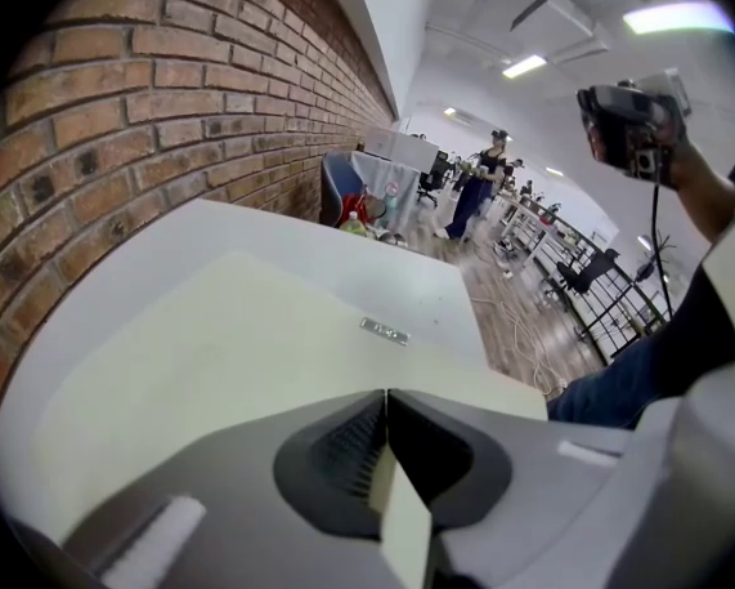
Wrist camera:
What's the range from the camera to the point at (487, 335) (cm)? Roughly is fine. Spell it out.
Answer:
One hundred thirty-seven centimetres
camera distance: the point at (272, 190) less than the point at (300, 235)? Write 1 for yes and 0 for no.
Answer:
0
How much farther from the viewer is the point at (516, 231) than the point at (521, 349) (cm)? Roughly is fine. Spell it out.
Answer:
One hundred ninety-eight centimetres
From where this photo was taken, how far away is the point at (411, 282) (cm)? Roughly is fine. Spell it out.
Answer:
Twenty-nine centimetres
Estimate how far the point at (272, 190) lies from the point at (211, 235) in the physical scene. [cm] Roughly is fine. Spell it out.
Answer:
Forty-eight centimetres
